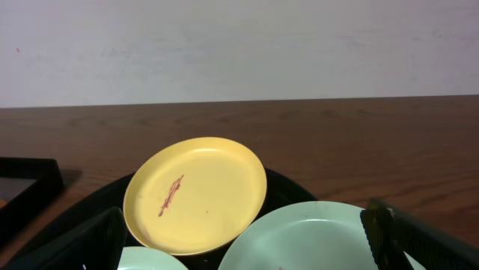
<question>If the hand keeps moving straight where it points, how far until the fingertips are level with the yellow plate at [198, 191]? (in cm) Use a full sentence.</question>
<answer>The approach-axis offset between the TCP and the yellow plate at [198, 191] is 20 cm.</answer>
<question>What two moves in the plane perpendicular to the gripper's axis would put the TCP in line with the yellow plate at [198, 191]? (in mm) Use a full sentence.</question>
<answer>The sideways and vertical offset from the gripper's axis to the yellow plate at [198, 191] is 56 mm to the left and 144 mm down.</answer>
